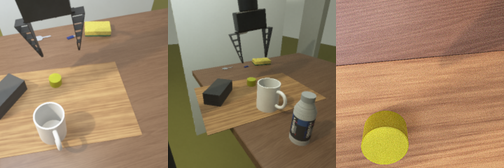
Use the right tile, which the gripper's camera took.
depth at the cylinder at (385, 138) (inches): 8
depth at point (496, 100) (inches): 9
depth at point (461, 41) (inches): 8
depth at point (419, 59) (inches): 8
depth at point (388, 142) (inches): 8
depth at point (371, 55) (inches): 8
